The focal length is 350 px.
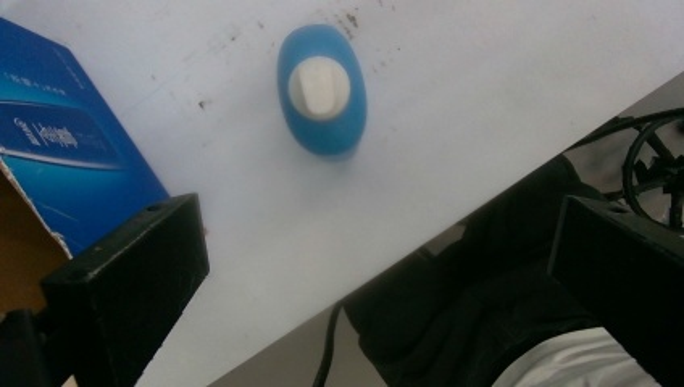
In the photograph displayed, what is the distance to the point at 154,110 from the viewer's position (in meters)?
0.370

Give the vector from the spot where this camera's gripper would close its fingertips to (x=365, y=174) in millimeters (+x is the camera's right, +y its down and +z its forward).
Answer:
(15, -28, 262)

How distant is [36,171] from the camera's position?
0.230 m

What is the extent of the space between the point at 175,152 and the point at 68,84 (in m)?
0.107

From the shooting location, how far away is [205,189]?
37.7 centimetres

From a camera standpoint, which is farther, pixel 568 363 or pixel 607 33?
pixel 568 363

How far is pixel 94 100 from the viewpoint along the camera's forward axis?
348 millimetres

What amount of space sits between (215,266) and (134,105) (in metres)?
0.193

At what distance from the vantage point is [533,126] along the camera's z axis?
0.370m

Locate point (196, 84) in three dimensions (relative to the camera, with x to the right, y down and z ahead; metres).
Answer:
(-0.154, -0.115, 0.368)

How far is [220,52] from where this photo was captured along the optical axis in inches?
14.37

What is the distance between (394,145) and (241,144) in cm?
16.3

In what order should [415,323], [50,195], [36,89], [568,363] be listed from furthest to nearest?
[415,323] > [568,363] > [36,89] > [50,195]

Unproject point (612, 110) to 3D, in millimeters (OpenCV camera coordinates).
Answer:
(286, -89, 368)

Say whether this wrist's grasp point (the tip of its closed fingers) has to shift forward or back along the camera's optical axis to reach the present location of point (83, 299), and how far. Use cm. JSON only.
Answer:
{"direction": "back", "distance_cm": 5.6}

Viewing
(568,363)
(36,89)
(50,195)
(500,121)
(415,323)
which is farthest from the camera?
(415,323)

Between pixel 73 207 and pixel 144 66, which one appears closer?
pixel 73 207

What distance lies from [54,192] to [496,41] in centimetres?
40.9

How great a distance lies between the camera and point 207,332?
1.284 ft

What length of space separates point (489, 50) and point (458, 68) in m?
0.037

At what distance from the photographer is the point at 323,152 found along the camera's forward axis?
0.706ft

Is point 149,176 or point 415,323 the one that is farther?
point 415,323

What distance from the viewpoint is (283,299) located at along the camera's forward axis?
388 mm

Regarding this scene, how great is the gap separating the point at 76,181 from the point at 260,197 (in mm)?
162

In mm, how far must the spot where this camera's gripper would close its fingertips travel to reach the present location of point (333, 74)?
97

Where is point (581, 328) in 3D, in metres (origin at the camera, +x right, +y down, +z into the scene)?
(0.299, 0.168, 0.435)

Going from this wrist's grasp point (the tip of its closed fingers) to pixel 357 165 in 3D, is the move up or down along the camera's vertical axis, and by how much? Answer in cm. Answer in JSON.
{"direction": "up", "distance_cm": 3.8}
